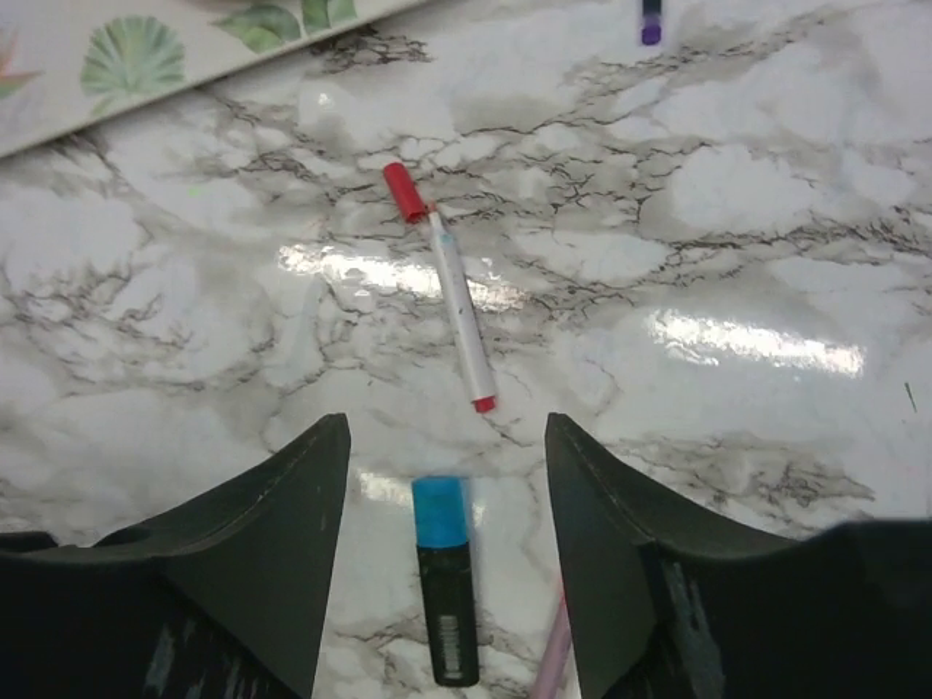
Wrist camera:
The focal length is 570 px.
How far does the hand have to reach forward to get level with the bright blue cap at (439, 494)? (in mm) 49 mm
Is 90 mm more than the distance from the fingertips to the red cap at (405, 195)? No
